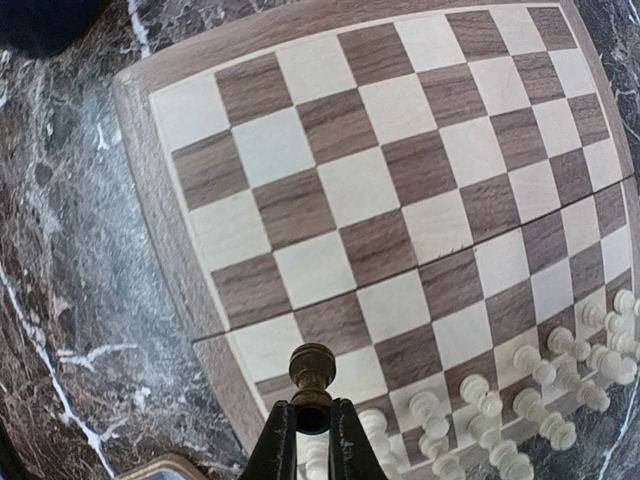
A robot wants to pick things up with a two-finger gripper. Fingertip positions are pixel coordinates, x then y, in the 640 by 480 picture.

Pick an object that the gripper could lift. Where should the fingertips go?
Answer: [[509, 369], [548, 354]]

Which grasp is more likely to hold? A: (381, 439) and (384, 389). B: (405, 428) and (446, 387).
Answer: B

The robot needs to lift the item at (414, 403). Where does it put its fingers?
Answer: [[419, 430], [432, 384]]

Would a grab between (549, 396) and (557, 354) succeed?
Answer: No

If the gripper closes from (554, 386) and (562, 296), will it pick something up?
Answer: No

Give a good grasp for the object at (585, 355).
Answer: [[555, 371], [568, 311]]

